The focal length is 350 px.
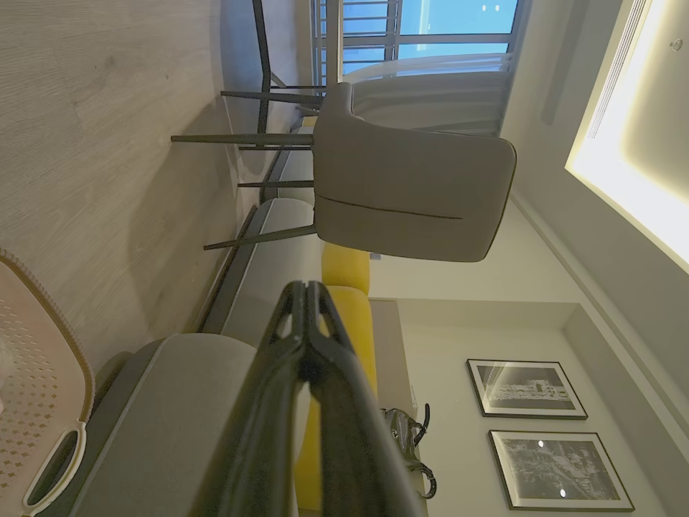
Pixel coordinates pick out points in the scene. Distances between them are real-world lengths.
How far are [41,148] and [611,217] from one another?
10.384 ft

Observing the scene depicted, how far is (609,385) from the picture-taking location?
2.25m

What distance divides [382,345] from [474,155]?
1.67 metres

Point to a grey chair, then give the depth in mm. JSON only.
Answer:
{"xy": [410, 194], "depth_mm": 964}

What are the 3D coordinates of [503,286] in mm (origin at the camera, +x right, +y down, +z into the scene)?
(1184, 208, 2731)

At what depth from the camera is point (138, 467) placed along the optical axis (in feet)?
1.65

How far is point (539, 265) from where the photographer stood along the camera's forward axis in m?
2.92

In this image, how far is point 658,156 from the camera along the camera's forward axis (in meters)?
2.23

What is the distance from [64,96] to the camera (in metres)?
0.55

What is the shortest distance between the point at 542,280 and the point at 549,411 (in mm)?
991

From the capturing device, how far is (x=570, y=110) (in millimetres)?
2955

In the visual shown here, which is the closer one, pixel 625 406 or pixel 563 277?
pixel 625 406

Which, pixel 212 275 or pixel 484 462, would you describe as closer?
pixel 212 275

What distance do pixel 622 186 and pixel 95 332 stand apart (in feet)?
10.15

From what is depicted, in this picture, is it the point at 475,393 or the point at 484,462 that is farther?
the point at 475,393

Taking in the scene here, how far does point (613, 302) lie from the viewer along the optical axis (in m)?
2.56

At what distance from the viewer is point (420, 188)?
95.1cm

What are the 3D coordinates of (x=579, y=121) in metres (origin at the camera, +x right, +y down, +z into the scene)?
(1.871, -1.096, 2.862)
